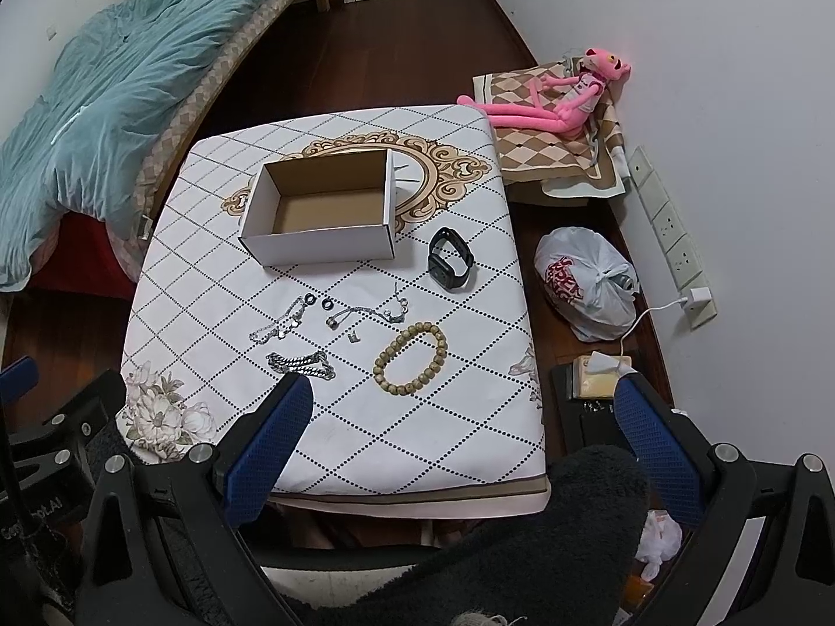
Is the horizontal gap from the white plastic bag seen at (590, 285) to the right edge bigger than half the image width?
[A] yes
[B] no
B
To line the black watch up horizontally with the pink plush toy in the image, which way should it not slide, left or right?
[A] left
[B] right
A
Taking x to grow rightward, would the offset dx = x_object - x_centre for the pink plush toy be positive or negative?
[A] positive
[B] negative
A
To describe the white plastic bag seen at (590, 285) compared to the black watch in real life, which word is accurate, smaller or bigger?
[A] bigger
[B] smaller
A
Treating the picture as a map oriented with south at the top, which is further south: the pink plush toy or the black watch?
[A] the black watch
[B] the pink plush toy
B
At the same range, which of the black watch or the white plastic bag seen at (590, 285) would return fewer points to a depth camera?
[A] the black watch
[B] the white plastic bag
A
